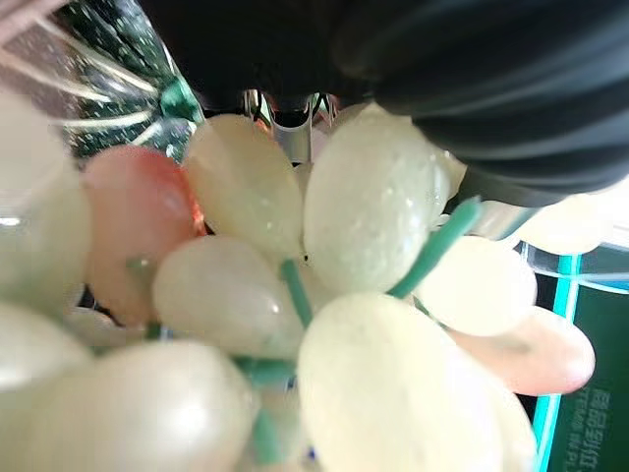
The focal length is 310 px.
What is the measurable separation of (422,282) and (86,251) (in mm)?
88

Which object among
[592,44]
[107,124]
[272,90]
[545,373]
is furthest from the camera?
[107,124]

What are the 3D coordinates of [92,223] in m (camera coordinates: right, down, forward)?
(-0.057, -0.008, 0.078)

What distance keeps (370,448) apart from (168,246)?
0.227ft

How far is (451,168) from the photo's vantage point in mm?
83

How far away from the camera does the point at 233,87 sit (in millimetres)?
95

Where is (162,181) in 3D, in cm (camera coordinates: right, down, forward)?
(-4.3, -2.0, 8.4)

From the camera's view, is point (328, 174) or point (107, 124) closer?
point (328, 174)

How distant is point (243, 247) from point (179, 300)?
0.019 metres

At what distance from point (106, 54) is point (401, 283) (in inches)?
9.21

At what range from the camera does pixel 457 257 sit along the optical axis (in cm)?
8.7

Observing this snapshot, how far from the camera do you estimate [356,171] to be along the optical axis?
0.067 metres

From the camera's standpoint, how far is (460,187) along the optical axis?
0.092 metres

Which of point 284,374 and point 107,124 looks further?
point 107,124

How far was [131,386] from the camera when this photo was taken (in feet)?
0.198

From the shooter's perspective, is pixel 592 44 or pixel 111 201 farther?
pixel 111 201

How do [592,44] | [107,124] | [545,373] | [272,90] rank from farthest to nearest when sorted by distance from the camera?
[107,124] → [272,90] → [545,373] → [592,44]

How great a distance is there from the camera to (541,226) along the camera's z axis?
0.088 metres

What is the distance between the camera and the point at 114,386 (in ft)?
0.199

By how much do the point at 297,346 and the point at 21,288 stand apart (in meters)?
0.059

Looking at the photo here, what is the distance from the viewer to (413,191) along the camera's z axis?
72 millimetres

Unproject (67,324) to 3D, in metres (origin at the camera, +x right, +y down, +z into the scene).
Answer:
(-0.055, 0.015, 0.067)

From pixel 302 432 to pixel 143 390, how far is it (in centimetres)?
3.5
